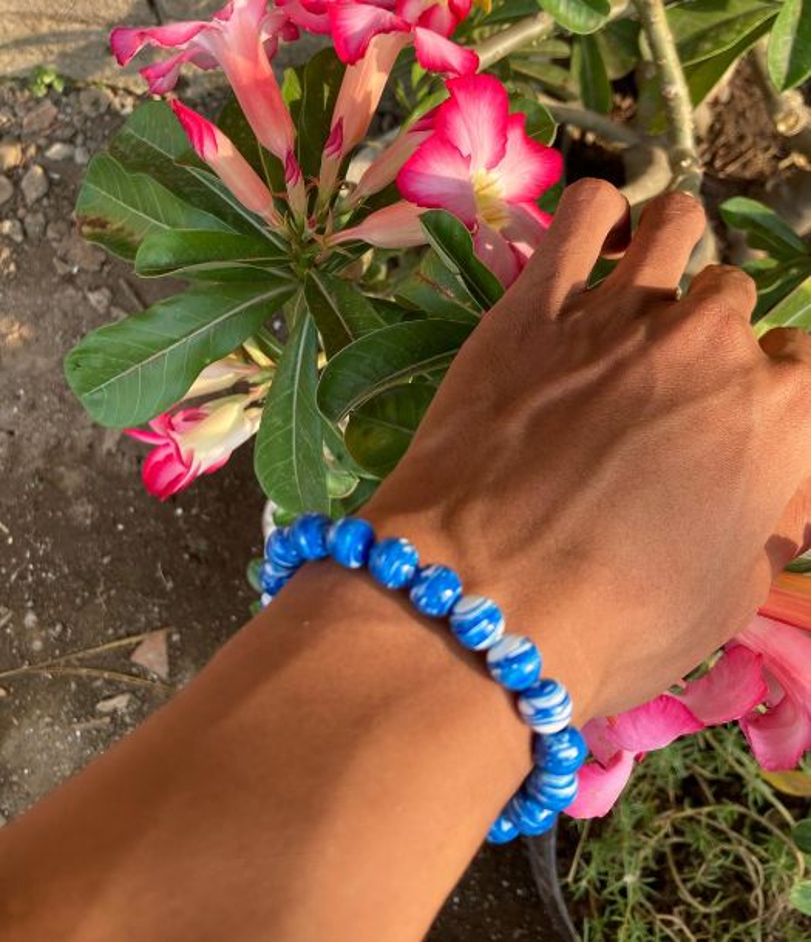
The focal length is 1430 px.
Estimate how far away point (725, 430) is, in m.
0.301
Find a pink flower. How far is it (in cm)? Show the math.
Location: (484, 173)
Edges: (451, 79), (519, 271)
Apparent span = √((519 - 451)² + (271 - 79)²) = 204 px
True span ≈ 5.0 cm
Depth = focal length × true span / apparent span = 1430 × 5.0 / 204 = 35.0 cm
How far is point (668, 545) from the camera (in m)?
0.292
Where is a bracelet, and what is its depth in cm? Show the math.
Location: (470, 633)
Edges: (312, 513), (575, 794)
Apparent span = √((575 - 312)² + (794 - 513)²) = 385 px
True span ≈ 7.3 cm
Depth = focal length × true span / apparent span = 1430 × 7.3 / 385 = 27.1 cm
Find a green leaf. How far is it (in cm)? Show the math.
Location: (166, 349)
Edges: (79, 397), (289, 280)
Apparent span = √((289 - 79)² + (397 - 280)²) = 240 px
True span ≈ 7.0 cm
Depth = focal length × true span / apparent span = 1430 × 7.0 / 240 = 41.7 cm
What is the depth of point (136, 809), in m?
0.240
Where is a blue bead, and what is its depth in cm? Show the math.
Location: (546, 706)
Edges: (524, 691), (566, 726)
Apparent span = √((566 - 524)² + (726 - 691)²) = 55 px
True span ≈ 1.0 cm
Depth = focal length × true span / apparent span = 1430 × 1.0 / 55 = 26.0 cm
